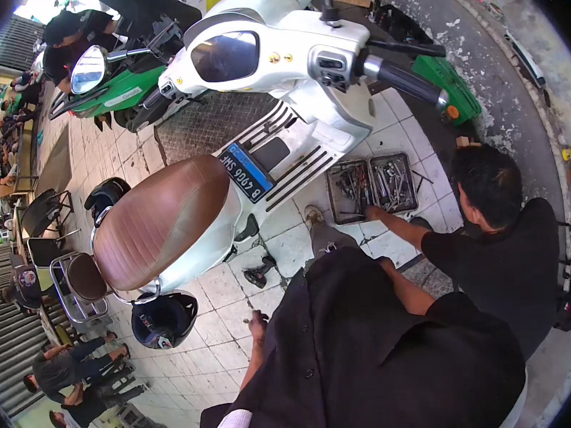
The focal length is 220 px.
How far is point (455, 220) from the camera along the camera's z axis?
3.875ft

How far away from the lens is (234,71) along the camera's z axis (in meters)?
0.287

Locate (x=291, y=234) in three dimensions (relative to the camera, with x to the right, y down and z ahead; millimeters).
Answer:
(39, 128, 1355)

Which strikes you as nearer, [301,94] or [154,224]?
[301,94]

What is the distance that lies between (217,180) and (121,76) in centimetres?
89.2

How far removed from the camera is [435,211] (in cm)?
121.4

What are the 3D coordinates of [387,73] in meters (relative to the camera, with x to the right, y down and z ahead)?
(0.129, -0.178, 0.212)

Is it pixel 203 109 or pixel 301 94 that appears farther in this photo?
pixel 203 109

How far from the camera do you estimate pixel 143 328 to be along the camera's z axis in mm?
668

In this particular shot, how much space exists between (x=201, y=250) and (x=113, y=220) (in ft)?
1.168

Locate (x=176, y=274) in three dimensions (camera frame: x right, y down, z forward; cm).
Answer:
(-41.7, 23.0, 74.0)

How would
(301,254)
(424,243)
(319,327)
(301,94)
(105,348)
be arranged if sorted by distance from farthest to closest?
(105,348), (301,254), (424,243), (301,94), (319,327)

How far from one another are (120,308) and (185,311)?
1.589m

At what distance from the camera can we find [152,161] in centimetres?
143.1

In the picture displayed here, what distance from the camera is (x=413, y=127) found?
1.218 meters

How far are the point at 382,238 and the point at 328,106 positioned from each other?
1104mm

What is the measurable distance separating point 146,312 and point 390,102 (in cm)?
183.6

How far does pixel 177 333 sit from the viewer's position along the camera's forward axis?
0.717 meters

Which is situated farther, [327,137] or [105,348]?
[105,348]

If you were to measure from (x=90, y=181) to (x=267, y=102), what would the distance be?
189.5 centimetres

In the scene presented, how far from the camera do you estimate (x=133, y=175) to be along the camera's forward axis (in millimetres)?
1505

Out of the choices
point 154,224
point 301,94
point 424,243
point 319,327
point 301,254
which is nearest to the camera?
point 319,327

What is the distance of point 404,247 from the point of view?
1272mm
